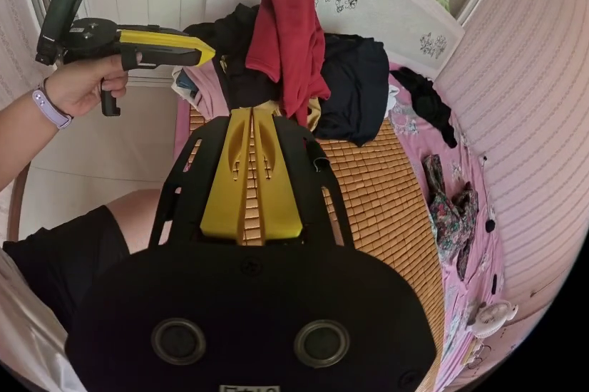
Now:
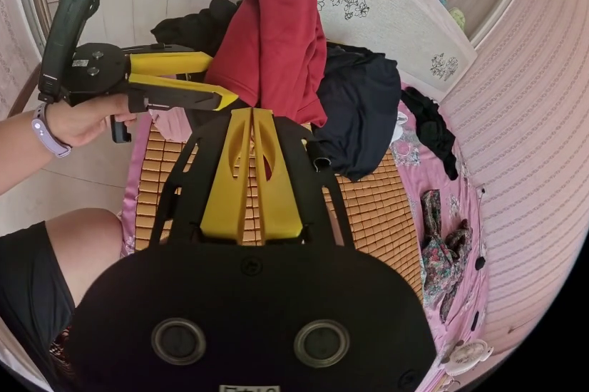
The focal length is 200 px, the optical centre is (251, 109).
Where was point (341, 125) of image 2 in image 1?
[342, 99]
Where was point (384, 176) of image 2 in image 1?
[386, 142]
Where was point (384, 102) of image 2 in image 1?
[376, 76]
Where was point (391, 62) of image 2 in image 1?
[378, 43]
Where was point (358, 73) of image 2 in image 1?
[351, 55]
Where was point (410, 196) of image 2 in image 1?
[411, 159]
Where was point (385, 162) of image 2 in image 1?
[385, 131]
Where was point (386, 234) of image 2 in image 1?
[394, 190]
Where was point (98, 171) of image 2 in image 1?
[127, 169]
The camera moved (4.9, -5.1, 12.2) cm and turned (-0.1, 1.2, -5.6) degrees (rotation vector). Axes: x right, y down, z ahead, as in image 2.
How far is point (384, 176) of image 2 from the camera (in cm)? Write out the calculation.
In image 1: (386, 142)
Lens distortion: too large to triangulate
Depth by eye ~ 58.9 cm
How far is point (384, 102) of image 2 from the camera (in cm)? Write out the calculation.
In image 1: (376, 76)
Lens distortion: too large to triangulate
Depth by eye ~ 50.6 cm
